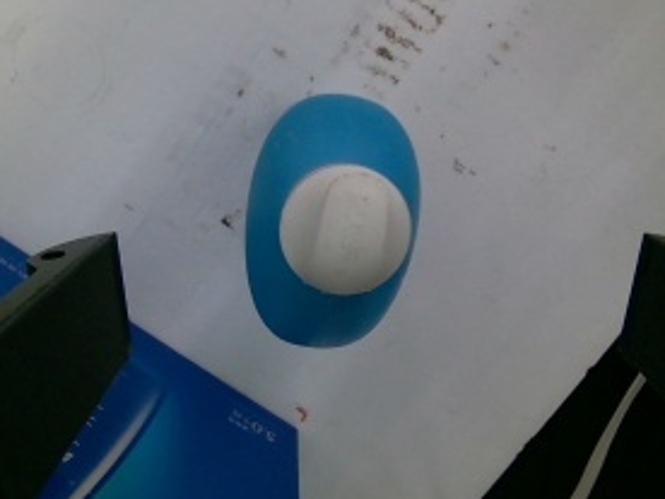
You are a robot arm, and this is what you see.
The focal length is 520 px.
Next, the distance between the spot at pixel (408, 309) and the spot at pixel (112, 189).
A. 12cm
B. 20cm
B

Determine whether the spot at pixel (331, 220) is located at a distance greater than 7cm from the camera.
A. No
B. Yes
B

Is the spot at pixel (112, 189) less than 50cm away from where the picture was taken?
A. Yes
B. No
A

